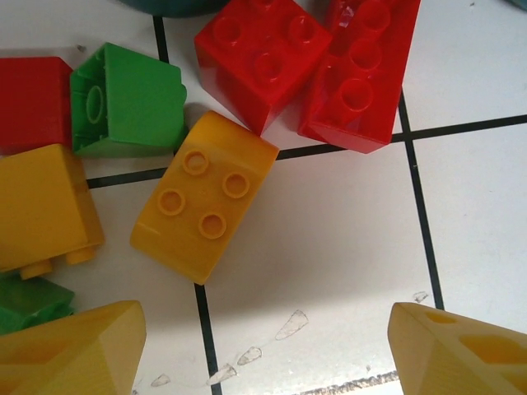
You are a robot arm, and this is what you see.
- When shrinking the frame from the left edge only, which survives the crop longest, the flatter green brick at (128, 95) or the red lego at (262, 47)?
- the red lego
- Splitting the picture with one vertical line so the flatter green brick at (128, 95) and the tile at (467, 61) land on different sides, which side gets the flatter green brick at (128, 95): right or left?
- left
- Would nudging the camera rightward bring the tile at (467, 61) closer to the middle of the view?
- yes
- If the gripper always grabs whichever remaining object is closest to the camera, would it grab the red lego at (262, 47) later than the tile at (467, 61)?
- no
